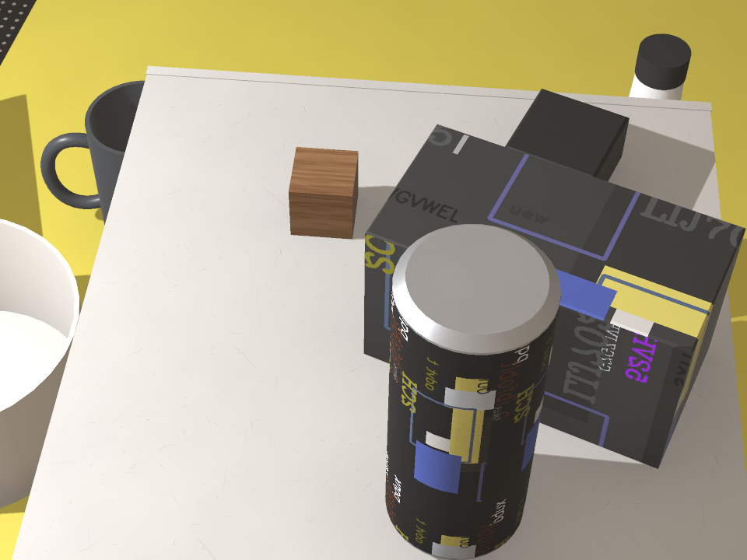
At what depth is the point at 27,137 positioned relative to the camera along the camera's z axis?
3.625 ft

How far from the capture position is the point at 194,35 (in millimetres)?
1184

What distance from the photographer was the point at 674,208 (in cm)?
54.7

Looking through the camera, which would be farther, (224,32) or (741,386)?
(224,32)

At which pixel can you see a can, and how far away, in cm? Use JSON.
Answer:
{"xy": [466, 386], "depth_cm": 44.6}

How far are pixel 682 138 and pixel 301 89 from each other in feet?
0.606

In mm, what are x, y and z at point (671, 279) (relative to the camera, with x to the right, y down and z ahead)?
(109, 0, 524)

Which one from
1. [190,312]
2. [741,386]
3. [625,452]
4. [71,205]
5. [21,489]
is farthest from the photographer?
[71,205]

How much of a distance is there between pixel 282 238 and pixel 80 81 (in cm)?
56.3

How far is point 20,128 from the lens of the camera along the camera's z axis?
3.645 ft

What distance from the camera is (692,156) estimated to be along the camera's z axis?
2.207ft

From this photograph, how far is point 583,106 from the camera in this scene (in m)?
0.654

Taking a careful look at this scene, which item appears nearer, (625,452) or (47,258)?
(625,452)

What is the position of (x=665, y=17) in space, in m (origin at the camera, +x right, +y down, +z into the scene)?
(0.246, -0.221, 1.206)

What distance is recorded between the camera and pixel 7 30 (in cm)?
226.0

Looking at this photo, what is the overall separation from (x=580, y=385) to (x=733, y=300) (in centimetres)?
49.5

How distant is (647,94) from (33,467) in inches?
17.09

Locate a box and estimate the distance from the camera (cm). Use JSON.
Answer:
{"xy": [608, 270], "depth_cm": 52.7}

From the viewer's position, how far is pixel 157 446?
1.854ft
